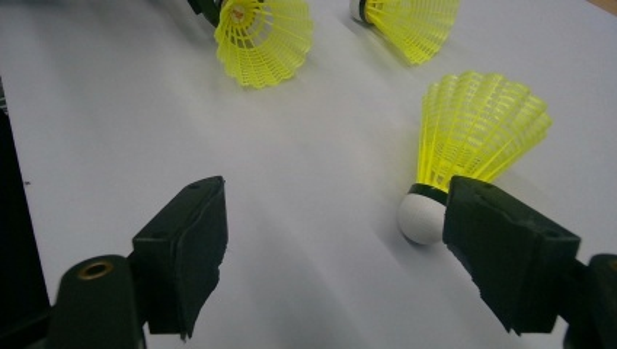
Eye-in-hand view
Question: camera to pixel column 89, row 154 distance pls
Answer: 177 mm

Question: How much distance separates the camera from pixel column 342, row 18?
Answer: 274 mm

Question: From where this photo was taken, how far away is pixel column 581, row 252?
Answer: 165 mm

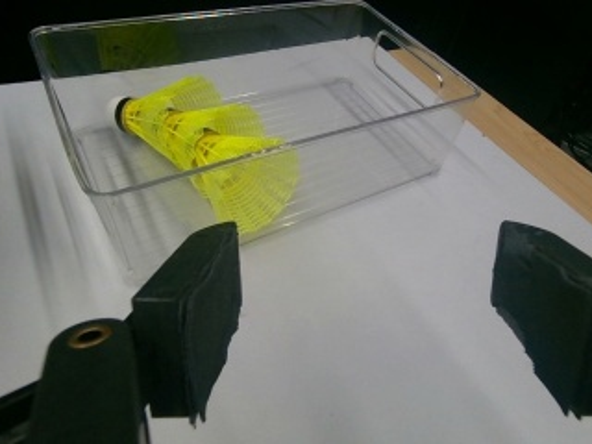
Question: camera to pixel column 45, row 169 distance pls
Answer: 291 mm

Question: How much distance separates the camera from pixel column 187, row 37?
Answer: 311 mm

Question: From where this photo was taken, how far away is pixel column 468, row 415?
Answer: 207 mm

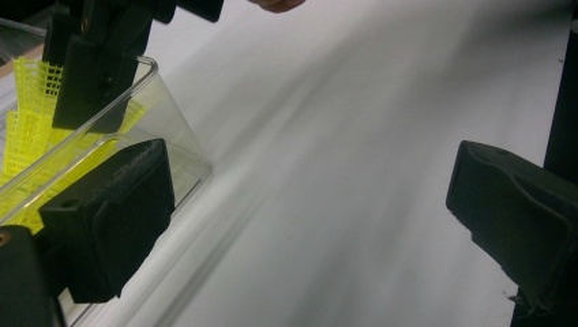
Question: camera to pixel column 222, row 42 distance pls
Answer: 299 mm

Question: How much distance separates the camera from pixel column 374, row 150?
Answer: 180 mm

Question: From where this photo was taken, how far away is pixel column 397, row 273?
Answer: 134 mm

